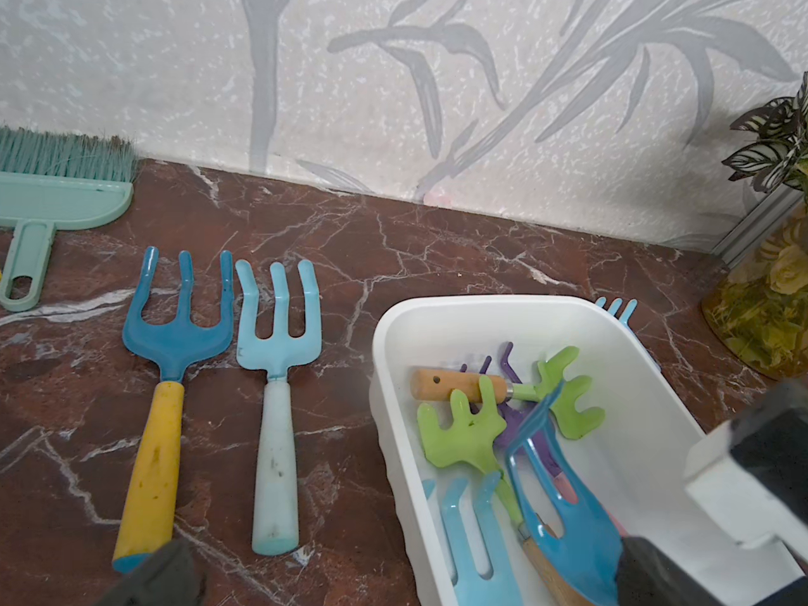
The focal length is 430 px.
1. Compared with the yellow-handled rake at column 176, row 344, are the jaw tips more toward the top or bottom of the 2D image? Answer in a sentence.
The jaw tips are closer to the bottom edge than the yellow-handled rake at column 176, row 344.
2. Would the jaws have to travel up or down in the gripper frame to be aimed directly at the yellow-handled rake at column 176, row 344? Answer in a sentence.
Shift down.
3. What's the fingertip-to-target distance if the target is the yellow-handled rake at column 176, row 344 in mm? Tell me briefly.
Looks like 262mm.
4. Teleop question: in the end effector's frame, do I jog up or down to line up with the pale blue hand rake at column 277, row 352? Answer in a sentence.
Move down.
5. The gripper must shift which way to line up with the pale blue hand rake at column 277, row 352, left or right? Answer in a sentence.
The answer is left.
